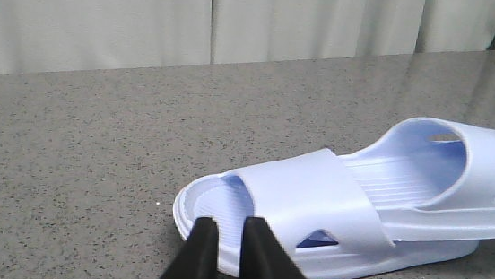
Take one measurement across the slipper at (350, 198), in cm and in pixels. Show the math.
Real size ≈ 9.4 cm
Opposite edges: (342, 155), (365, 275)
Size in pixels = sqrt((365 - 342)^2 + (275 - 155)^2) = 122 px
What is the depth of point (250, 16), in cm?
63.1
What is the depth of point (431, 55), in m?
0.80
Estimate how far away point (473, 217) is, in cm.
27.5
